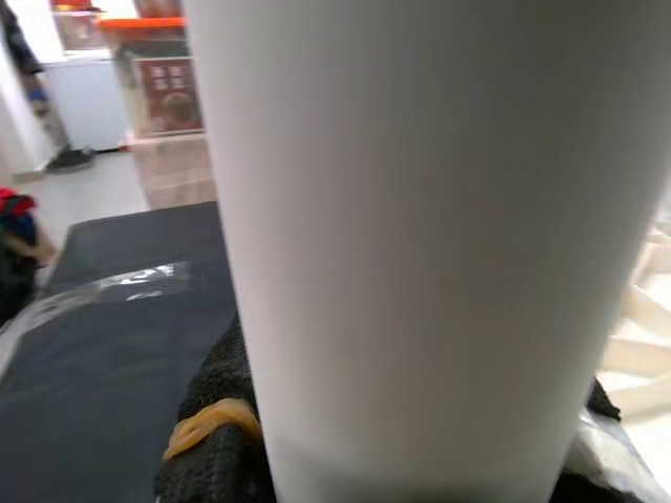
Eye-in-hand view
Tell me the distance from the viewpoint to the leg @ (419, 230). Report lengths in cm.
Approximately 4.6 centimetres.
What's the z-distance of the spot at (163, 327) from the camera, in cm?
Approximately 39.4 centimetres.
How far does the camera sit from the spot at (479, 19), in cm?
Approximately 3.8 centimetres.
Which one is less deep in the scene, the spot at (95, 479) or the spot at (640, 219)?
The spot at (640, 219).
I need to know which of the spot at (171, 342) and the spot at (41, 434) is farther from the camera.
The spot at (171, 342).
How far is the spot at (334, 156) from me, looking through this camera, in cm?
Approximately 4.4 centimetres.
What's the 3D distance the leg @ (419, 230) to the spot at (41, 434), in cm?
Approximately 35.8 centimetres.
